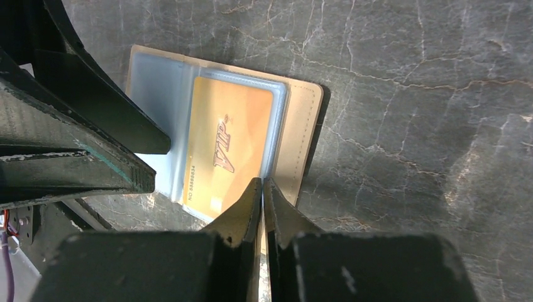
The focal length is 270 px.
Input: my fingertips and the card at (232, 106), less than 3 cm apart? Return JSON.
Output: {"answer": false}
